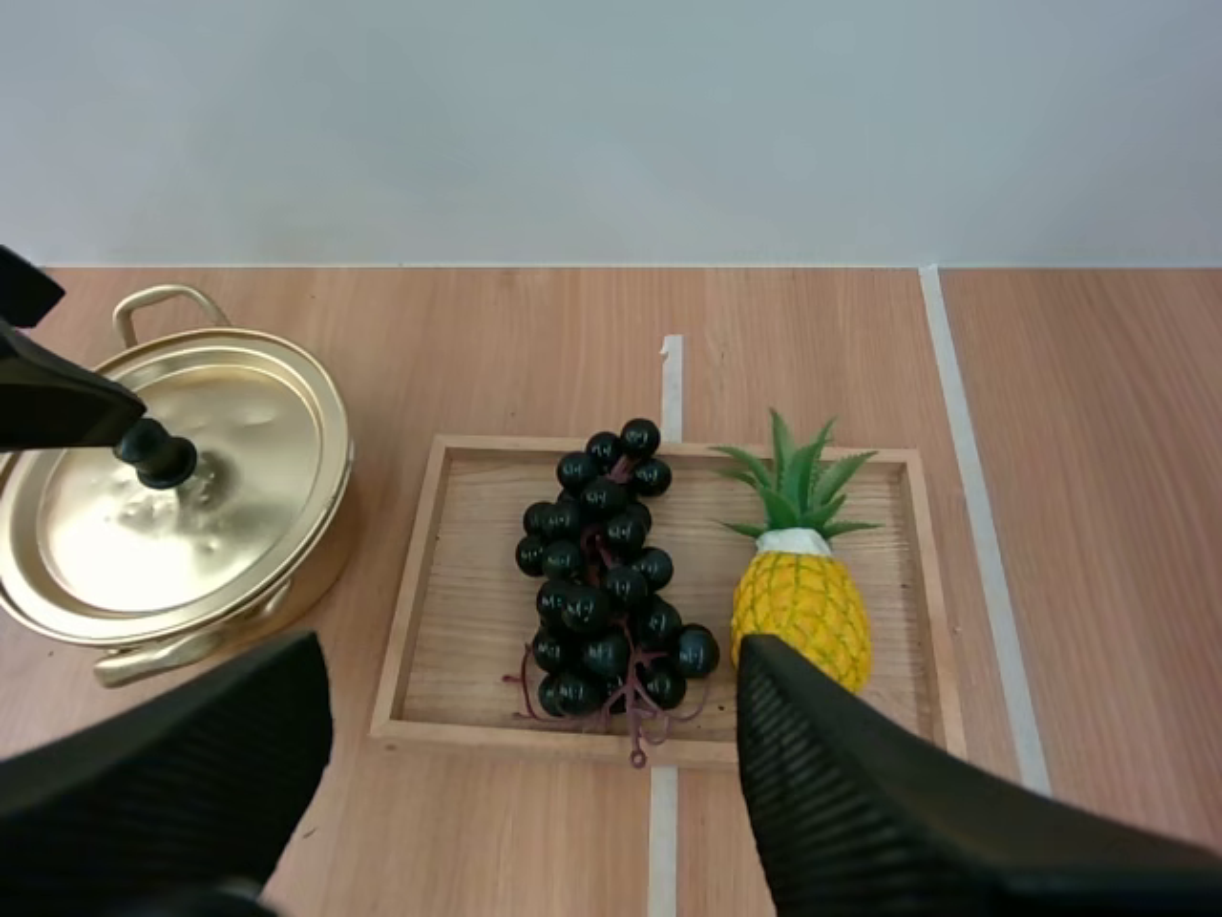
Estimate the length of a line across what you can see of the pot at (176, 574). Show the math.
Actual span: about 16.6 cm
Opposite edges: (79, 643), (297, 346)
Span in the image = sqrt((297 - 79)^2 + (643 - 346)^2) = 368 px
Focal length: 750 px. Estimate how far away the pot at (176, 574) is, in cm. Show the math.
Depth = focal length * actual span / span in the image = 750 * 16.6 / 368 = 33.8 cm
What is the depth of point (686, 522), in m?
0.392
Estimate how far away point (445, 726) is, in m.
0.334
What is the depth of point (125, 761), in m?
0.071
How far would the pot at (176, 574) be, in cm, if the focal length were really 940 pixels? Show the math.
Depth = focal length * actual span / span in the image = 940 * 16.6 / 368 = 42.4 cm
